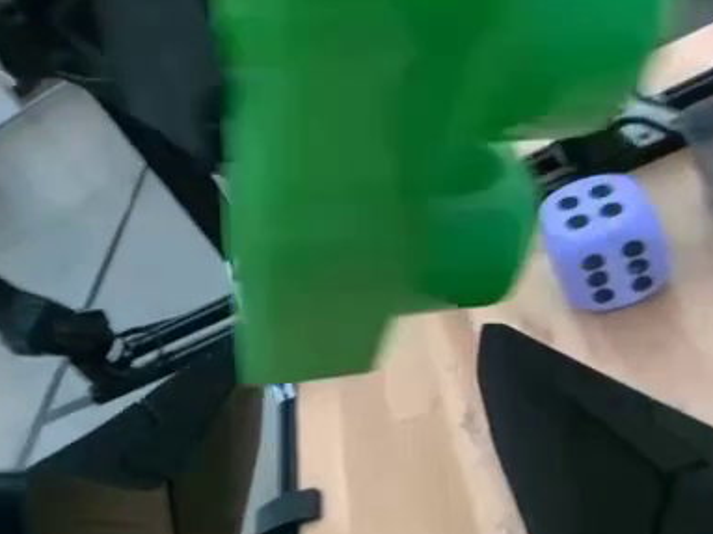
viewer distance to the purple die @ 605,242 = 0.45 m.
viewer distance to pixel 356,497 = 0.48 m.
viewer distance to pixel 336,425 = 0.54 m.
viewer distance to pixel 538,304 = 0.54 m.
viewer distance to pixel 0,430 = 2.40 m.
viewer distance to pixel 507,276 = 0.08 m.
